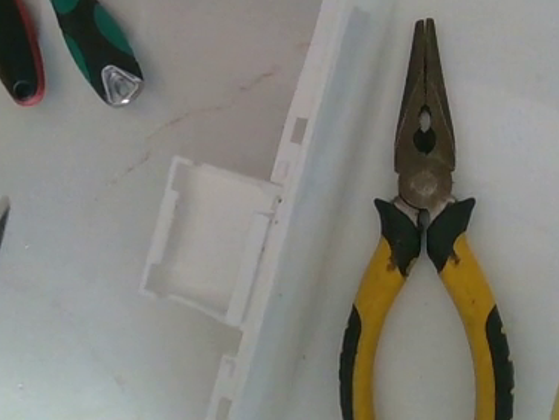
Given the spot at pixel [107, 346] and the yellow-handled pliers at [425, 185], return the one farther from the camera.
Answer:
the spot at pixel [107, 346]
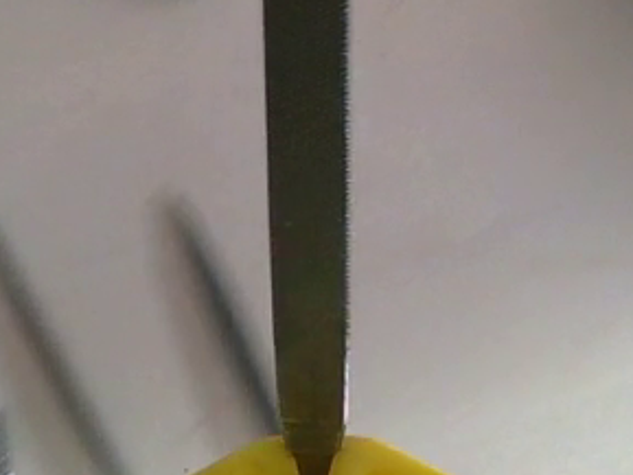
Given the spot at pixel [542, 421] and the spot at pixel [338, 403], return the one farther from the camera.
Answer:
the spot at pixel [542, 421]
